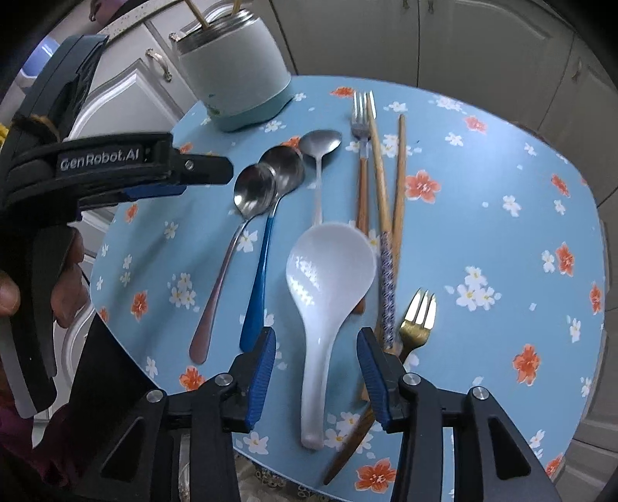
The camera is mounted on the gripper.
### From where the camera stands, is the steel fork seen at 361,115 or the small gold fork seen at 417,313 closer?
the small gold fork

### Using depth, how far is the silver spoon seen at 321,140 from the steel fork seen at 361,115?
~4.9 cm

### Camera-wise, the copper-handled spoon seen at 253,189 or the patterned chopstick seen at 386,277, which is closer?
the patterned chopstick

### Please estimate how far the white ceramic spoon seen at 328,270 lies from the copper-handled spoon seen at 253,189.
~8.8 cm

